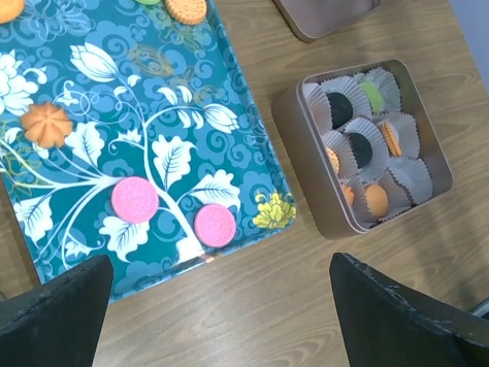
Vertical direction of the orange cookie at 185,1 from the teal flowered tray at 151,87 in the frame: up
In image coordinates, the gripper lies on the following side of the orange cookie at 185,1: right.
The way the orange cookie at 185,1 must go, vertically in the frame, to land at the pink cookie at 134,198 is down.
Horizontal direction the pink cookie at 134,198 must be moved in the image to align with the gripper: right.
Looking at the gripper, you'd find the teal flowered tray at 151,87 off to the left in this shot.
